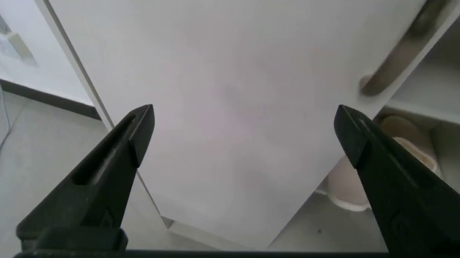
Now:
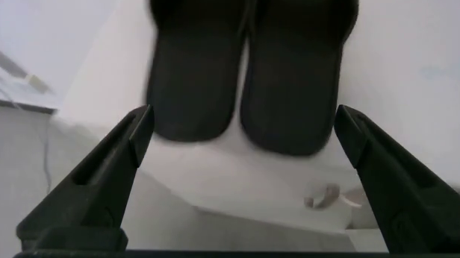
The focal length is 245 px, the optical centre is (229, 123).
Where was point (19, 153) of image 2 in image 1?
out of view
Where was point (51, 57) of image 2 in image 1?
out of view
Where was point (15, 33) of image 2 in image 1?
out of view
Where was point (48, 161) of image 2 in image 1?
[7, 149]
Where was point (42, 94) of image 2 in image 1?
[22, 60]
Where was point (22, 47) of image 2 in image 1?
out of view
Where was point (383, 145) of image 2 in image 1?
on the gripper
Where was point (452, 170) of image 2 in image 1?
out of view
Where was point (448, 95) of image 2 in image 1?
out of view
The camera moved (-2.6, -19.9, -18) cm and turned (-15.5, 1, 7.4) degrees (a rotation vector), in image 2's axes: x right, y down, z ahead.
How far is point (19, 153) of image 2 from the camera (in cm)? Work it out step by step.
Match in image 1: out of view, so can't triangulate
Depth by eye ≈ 105.1 cm
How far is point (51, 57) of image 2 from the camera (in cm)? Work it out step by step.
Match in image 1: out of view, so can't triangulate
Depth by eye ≈ 64.9 cm
